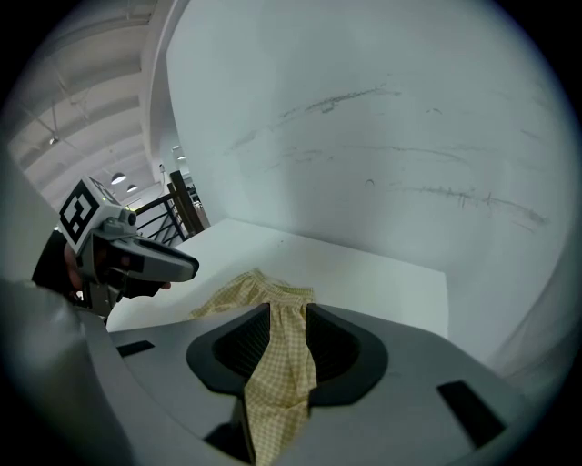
Input: Find the distance between the surface at (389,266) and the camera. Measure in centimetres. Just the number.
Output: 22.1
Input: Find the distance between the surface at (227,303) and the camera. Measure in centimetres. Just the number.
Output: 19.4
Input: Find the distance between the surface at (371,302) and the camera. Measure in centimetres. Just the number.
Output: 17.7
